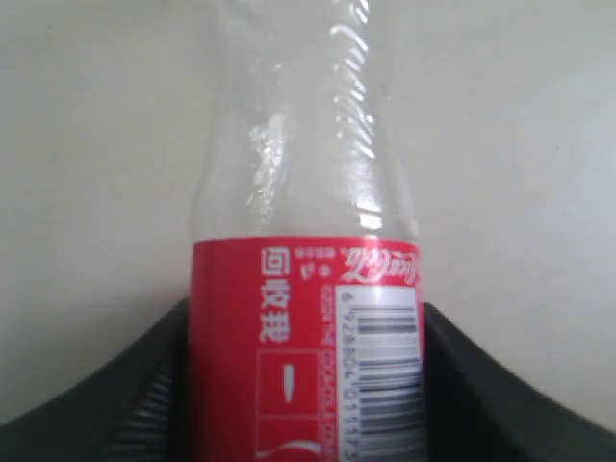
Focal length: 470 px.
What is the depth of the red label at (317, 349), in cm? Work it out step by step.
Physical size ≈ 4.4 cm
Edge pixels: (191, 349), (423, 349)
Apparent size = 423 - 191 = 232 px
Distance from the camera = focal length · physical size / apparent size = 470 · 4.4 / 232 = 8.9 cm
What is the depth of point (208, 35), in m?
0.184
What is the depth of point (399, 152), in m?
0.181
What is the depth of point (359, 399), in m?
0.074
